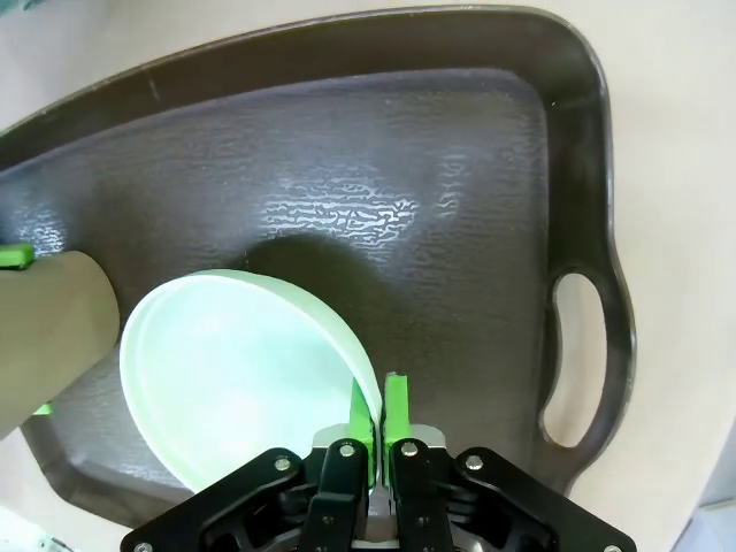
The camera sees the small round mint green bowl @ [237, 380] at a depth of 0.170 m.
The camera sees the spot at [662, 340] at a depth of 0.170 m.
The camera sees the spot at [171, 100] at a depth of 0.166 m.
The camera sees the spot at [289, 360] at a depth of 0.163 m.
The camera sees the spot at [248, 329] at a depth of 0.160 m.
The camera sees the spot at [313, 170] at a depth of 0.169 m.
In the depth comparison of the spot at [275, 354] and the spot at [165, 472], the closer one is the spot at [275, 354].
Going straight from the spot at [289, 360] to the small round mint green bowl @ [237, 380] covers 0.028 m.
